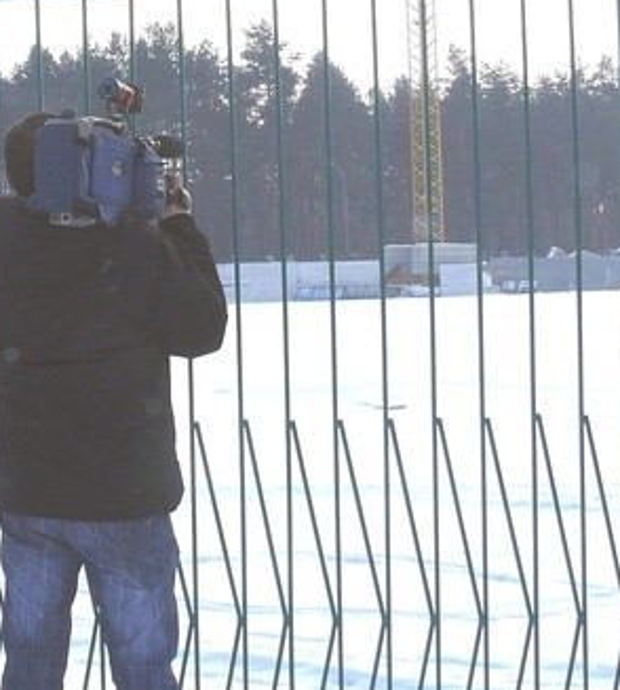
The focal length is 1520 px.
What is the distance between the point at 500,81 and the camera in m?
45.6

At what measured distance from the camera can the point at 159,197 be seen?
3.57 meters

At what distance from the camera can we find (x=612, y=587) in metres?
8.10

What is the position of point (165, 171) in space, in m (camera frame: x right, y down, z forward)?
(-0.35, -0.42, 3.68)

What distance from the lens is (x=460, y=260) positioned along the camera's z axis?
33.1m

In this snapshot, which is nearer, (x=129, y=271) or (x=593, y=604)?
(x=129, y=271)

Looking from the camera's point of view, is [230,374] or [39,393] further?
[230,374]

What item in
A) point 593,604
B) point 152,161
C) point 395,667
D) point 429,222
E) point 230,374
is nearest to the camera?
point 152,161

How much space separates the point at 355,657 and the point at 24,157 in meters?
3.66

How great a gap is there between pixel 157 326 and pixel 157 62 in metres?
29.0

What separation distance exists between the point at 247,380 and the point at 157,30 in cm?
606

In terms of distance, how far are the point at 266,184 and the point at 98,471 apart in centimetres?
3211

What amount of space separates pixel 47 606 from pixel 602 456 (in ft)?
31.9

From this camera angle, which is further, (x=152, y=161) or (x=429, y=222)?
(x=429, y=222)

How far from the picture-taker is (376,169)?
379cm

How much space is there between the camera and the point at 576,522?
31.8ft

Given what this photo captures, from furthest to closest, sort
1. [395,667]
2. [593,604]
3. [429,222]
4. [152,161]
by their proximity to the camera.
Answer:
[593,604] > [395,667] > [429,222] > [152,161]

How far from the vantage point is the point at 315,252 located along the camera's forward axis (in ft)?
160

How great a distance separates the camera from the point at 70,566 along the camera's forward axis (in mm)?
3682

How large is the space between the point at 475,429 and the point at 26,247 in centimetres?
1179

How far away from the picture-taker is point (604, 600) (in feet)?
25.6

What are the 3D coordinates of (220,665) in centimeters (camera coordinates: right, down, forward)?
(-38, 135, 648)

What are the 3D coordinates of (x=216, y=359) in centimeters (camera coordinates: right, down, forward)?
(-141, 22, 2287)
